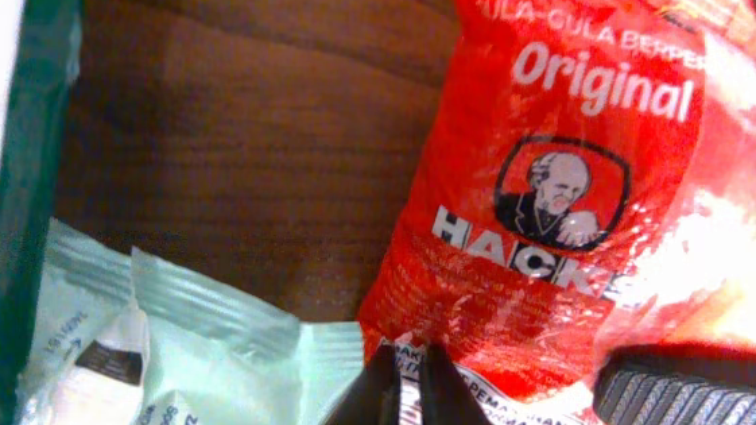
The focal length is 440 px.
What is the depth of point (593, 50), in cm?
6.2
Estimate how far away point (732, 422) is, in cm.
8.5
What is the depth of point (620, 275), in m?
0.072
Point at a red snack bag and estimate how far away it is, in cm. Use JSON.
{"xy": [593, 188], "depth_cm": 6.6}
